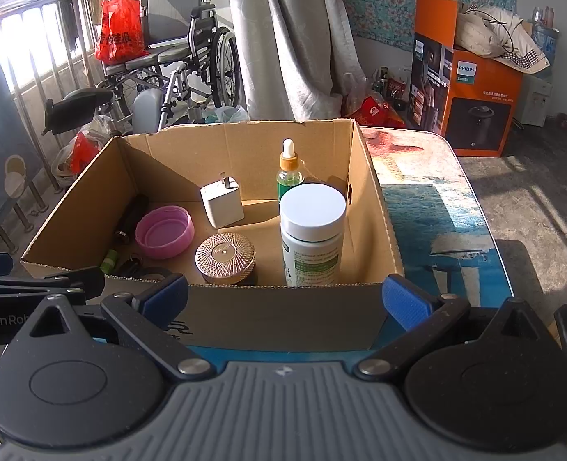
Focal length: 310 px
What depth would a depth sensor at the camera report for the point at (476, 107)?
[A] 1.124 metres [B] 9.196 metres [C] 2.265 metres [D] 4.564 metres
-> [A] 1.124 metres
Which object lies further away from the lens, the point at (451, 99) or the point at (452, 24)?
[A] the point at (452, 24) [B] the point at (451, 99)
-> [B] the point at (451, 99)
Which is the more faraway one, the point at (87, 208) or the point at (532, 283)?
[A] the point at (532, 283) [B] the point at (87, 208)
-> [A] the point at (532, 283)
Which is farther out, the point at (211, 214) or the point at (227, 50)?
[A] the point at (211, 214) [B] the point at (227, 50)
-> [B] the point at (227, 50)
Not the pixel distance, the real one: how far is the point at (451, 99) from the point at (532, 283)?
[A] 0.840 metres [B] 1.722 metres
-> [A] 0.840 metres
